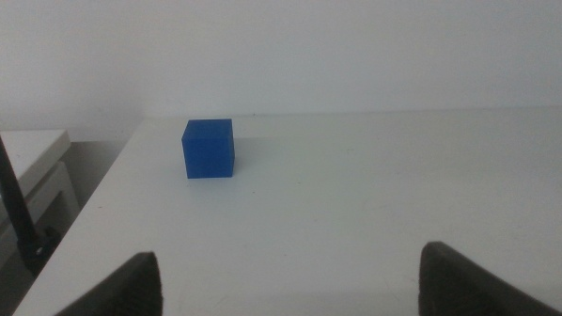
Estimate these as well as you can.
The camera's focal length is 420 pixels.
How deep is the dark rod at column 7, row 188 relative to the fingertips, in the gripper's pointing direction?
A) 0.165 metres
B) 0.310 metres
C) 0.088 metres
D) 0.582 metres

B) 0.310 metres

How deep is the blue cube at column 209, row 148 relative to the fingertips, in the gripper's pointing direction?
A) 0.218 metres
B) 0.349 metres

B) 0.349 metres

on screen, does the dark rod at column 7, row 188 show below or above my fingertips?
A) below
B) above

B) above

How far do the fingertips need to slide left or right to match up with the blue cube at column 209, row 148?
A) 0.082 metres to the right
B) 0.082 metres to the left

B) 0.082 metres to the left

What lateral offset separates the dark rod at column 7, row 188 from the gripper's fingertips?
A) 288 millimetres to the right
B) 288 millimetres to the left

B) 288 millimetres to the left

